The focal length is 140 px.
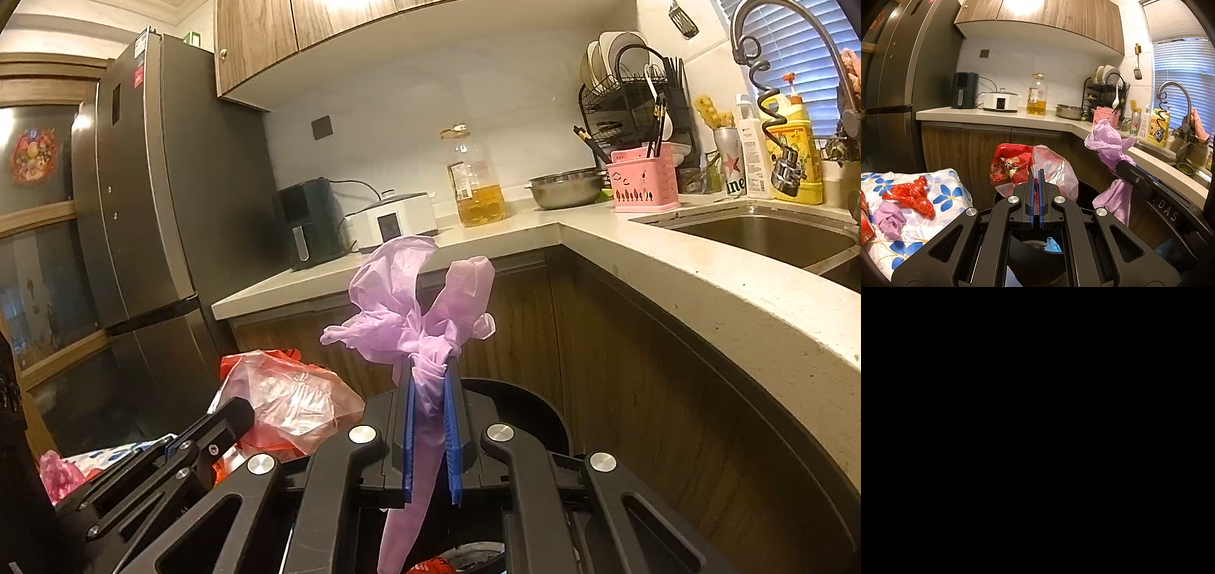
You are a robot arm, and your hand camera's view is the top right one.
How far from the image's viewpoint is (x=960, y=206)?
263 mm

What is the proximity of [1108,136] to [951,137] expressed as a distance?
0.804 m

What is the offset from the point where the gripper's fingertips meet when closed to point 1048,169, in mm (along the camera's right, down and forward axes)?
(12, -6, 4)

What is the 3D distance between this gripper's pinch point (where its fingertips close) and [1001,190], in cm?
4.6

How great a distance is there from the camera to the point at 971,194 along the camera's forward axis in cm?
81.6

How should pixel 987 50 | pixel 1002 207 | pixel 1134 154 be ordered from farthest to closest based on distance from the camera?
pixel 987 50, pixel 1134 154, pixel 1002 207

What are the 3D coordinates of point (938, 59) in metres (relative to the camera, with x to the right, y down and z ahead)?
(-0.738, -0.620, 0.674)

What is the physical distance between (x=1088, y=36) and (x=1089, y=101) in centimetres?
67.7

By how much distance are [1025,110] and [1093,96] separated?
2.226ft

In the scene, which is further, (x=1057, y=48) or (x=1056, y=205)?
(x=1057, y=48)

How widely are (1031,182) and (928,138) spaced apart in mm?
888

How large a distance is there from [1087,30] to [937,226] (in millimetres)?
1425

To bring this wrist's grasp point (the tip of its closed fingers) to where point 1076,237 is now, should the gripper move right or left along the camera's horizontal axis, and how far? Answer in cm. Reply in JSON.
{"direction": "right", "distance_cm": 1.9}

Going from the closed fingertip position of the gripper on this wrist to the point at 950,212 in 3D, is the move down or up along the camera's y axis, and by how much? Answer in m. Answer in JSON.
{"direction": "down", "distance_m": 0.132}

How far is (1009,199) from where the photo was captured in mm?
79

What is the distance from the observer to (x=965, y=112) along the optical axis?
70.5 cm

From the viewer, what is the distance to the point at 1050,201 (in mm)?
82

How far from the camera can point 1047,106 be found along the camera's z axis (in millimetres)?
1286

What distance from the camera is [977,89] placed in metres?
1.025

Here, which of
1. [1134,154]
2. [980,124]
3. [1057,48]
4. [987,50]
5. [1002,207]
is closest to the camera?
[1002,207]

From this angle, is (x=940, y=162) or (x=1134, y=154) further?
(x=940, y=162)

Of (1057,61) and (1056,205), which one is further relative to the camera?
(1057,61)

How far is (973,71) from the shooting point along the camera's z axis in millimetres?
1073

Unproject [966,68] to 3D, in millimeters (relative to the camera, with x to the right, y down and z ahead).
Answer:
(-681, -708, 1052)

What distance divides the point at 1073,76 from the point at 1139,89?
2.259 feet

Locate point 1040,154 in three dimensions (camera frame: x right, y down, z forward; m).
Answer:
(0.004, 0.014, 0.139)

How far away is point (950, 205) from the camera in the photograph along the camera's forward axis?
25.5 cm
